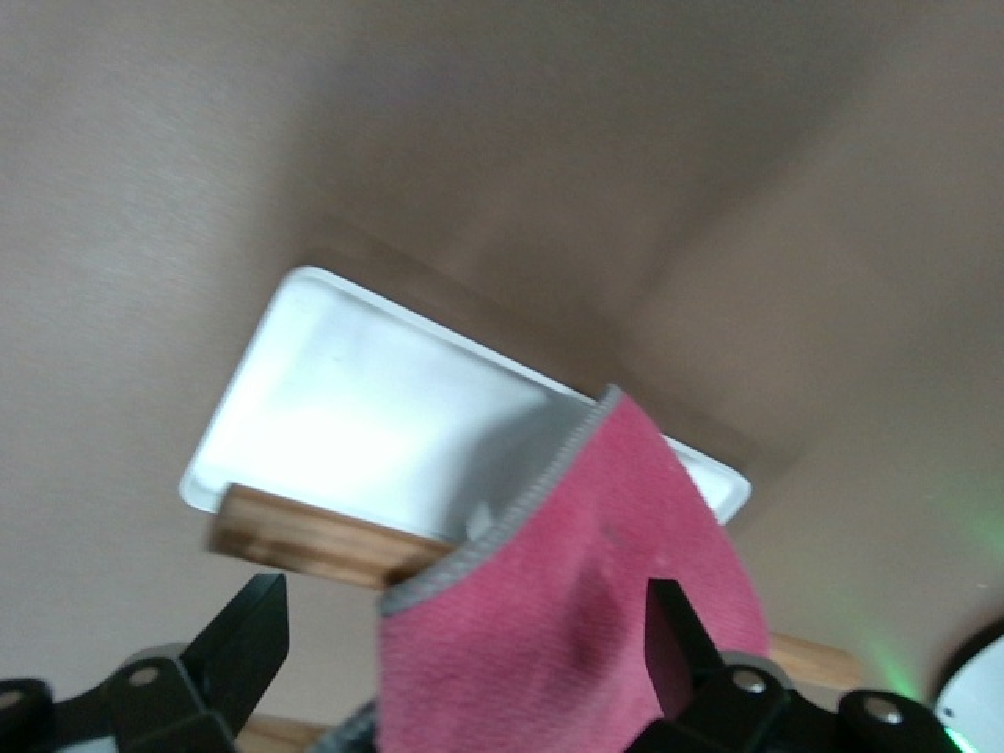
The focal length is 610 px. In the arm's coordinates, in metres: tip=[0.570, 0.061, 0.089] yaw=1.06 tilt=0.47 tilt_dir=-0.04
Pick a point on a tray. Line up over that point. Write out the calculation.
Tray: at (363, 425)
Going straight down, the gripper lands at: (468, 613)
Error right in the image ≈ -0.025 m
Error up in the image ≈ 0.006 m
Image right, in the arm's axes = (cos(yaw), sin(yaw)) = (cos(1.06), sin(1.06)) = (0.489, 0.872)
Image up, in the arm's axes = (-sin(yaw), cos(yaw)) = (-0.872, 0.489)
Move = error right × image right + error up × image up = -0.025 × (0.489, 0.872) + 0.006 × (-0.872, 0.489) = (-0.017, -0.019) m
Goal = tip + move = (0.570, 0.061) + (-0.017, -0.019) = (0.553, 0.042) m
Distance to move = √((-0.017)² + (-0.019)²) = 0.025 m
Already lined up (within 0.02 m)? 0.025 ≥ 0.02, so no
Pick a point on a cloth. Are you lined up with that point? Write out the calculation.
Cloth: at (581, 596)
Going straight down, the gripper lands at: (468, 613)
Error right in the image ≈ 0.028 m
Error up in the image ≈ 0.009 m
Image right, in the arm's axes = (cos(yaw), sin(yaw)) = (cos(1.06), sin(1.06)) = (0.489, 0.872)
Image up, in the arm's axes = (-sin(yaw), cos(yaw)) = (-0.872, 0.489)
Move = error right × image right + error up × image up = 0.028 × (0.489, 0.872) + 0.009 × (-0.872, 0.489) = (0.006, 0.029) m
Goal = tip + move = (0.570, 0.061) + (0.006, 0.029) = (0.576, 0.090) m
Distance to move = √(0.006² + 0.029²) = 0.030 m
Lined up (within 0.02 m)? 0.030 ≥ 0.02, so no
